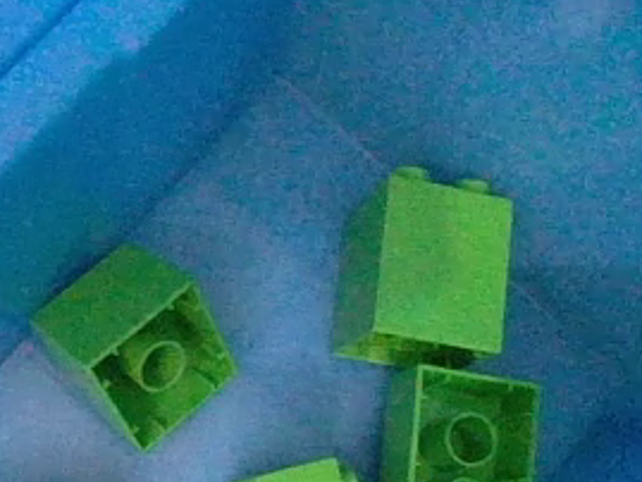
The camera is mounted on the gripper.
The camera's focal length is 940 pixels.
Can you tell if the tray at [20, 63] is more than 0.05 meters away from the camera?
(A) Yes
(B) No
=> A
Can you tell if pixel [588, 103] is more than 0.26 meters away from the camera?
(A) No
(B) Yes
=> A
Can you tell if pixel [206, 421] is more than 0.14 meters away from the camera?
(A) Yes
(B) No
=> A
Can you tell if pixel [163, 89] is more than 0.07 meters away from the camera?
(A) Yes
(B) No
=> A
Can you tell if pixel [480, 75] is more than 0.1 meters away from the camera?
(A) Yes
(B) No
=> A
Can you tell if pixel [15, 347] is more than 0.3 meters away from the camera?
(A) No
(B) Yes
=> A
